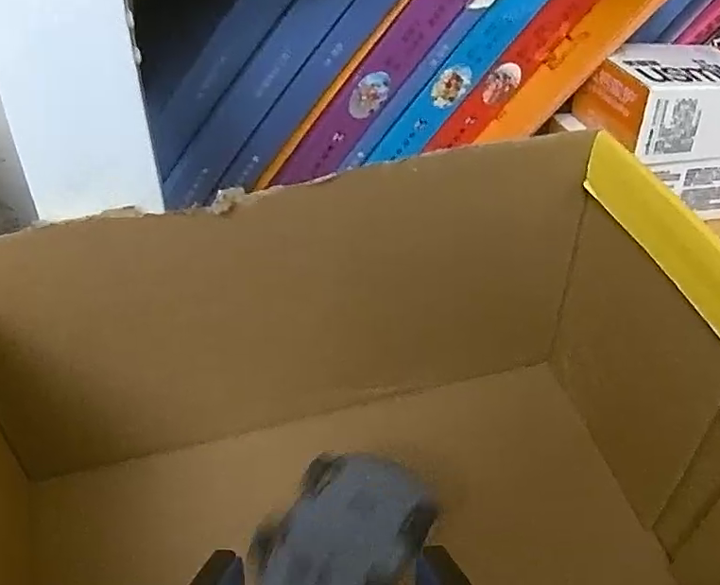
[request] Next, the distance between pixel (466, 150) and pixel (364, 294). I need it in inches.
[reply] 2.5
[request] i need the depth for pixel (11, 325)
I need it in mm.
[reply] 209
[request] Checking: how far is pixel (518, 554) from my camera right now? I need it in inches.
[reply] 9.6
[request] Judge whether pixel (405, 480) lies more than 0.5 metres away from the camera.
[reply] nope
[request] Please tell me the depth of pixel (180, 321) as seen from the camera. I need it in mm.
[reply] 232
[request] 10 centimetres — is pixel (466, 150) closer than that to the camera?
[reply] nope
